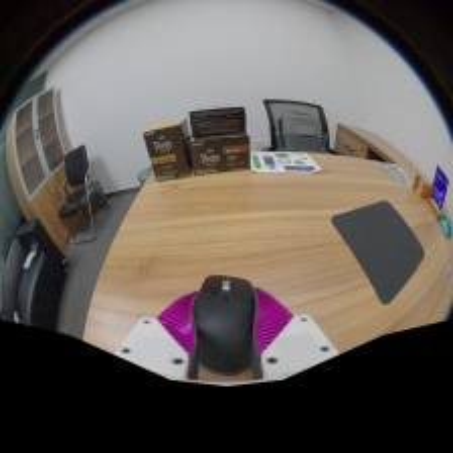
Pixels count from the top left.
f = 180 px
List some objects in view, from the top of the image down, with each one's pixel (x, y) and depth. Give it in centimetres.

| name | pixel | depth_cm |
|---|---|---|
| black chair | [296, 126] | 78.8 |
| brown cardboard box | [166, 142] | 36.9 |
| brown cardboard box | [219, 152] | 40.9 |
| white printed paper | [296, 162] | 46.8 |

